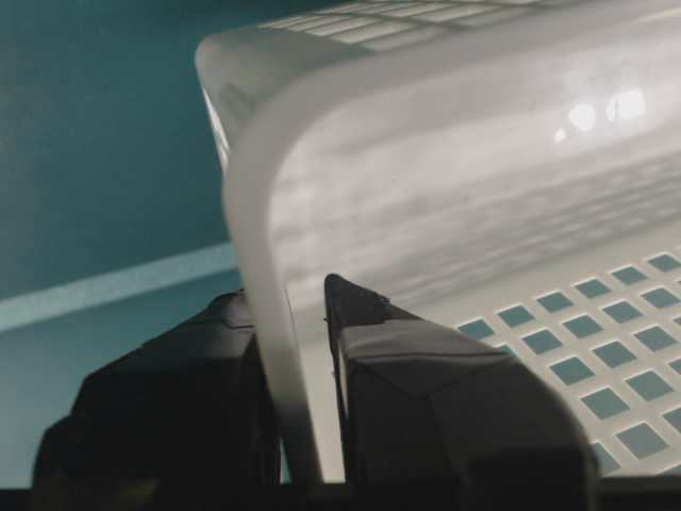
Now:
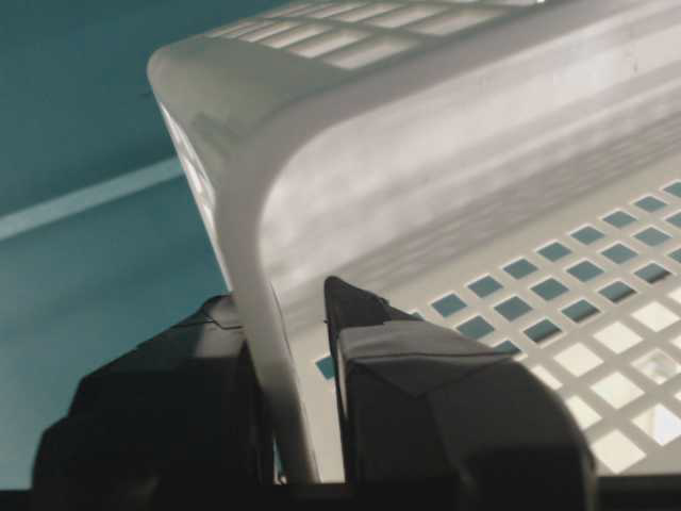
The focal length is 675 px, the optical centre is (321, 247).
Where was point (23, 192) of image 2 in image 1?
[120, 237]
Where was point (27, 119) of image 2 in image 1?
[143, 130]
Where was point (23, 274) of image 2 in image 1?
[100, 353]
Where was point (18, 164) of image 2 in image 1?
[119, 196]
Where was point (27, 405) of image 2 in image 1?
out of view
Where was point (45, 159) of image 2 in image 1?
[159, 192]
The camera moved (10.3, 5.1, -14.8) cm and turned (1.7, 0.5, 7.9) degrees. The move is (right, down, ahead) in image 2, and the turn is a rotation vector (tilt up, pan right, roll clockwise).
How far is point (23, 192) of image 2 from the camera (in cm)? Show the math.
Same point in image 1: (120, 237)
Lens distortion: small
Without the rotation = (120, 237) rotated by (-1.7, -0.5, -7.9) degrees = (115, 285)
Disparity in y = 285 − 192 = 93 px
Pixels from centre = 285 − 247 = 38 px
Depth = (focal length × move down − pixels from centre × move ahead) / disparity = (675 × 5.1 − 38 × (-14.8)) / 93 = (3442.5 − (-562.4)) / 93 = 4004.9 / 93 = 43.1 cm
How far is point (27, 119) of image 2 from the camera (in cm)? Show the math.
Same point in image 1: (143, 130)
Lens distortion: small
Without the rotation = (143, 130) rotated by (-1.7, -0.5, -7.9) degrees = (124, 176)
Disparity in x = 124 − 27 = 97 px
Pixels from centre = 124 − 321 = -197 px
Depth = (focal length × move right − pixels from centre × move ahead) / disparity = (675 × 10.3 − (-197) × (-14.8)) / 97 = (6952.5 − 2915.6) / 97 = 4036.9 / 97 = 41.6 cm
